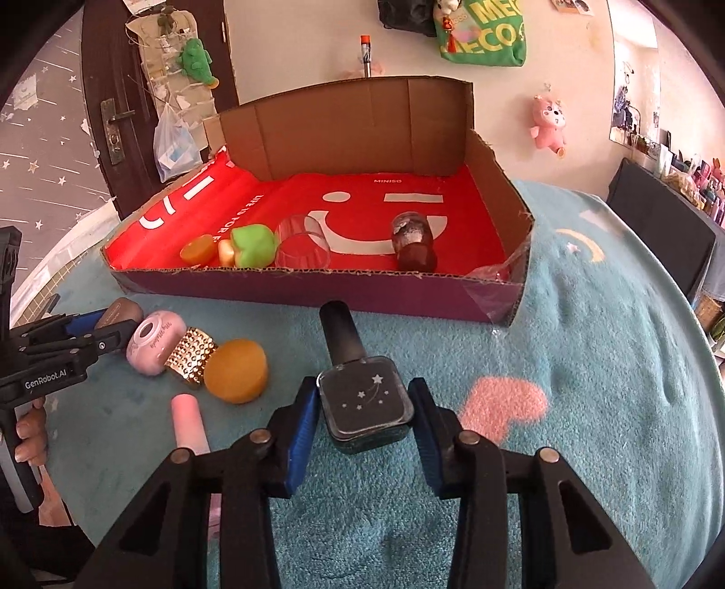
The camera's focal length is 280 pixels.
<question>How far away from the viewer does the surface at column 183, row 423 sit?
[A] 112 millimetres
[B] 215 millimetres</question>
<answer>[A] 112 millimetres</answer>
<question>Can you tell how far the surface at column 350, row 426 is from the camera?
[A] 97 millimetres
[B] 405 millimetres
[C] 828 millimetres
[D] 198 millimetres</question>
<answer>[A] 97 millimetres</answer>
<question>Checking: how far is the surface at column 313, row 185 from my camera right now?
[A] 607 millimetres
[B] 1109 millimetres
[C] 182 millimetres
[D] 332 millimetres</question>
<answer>[D] 332 millimetres</answer>
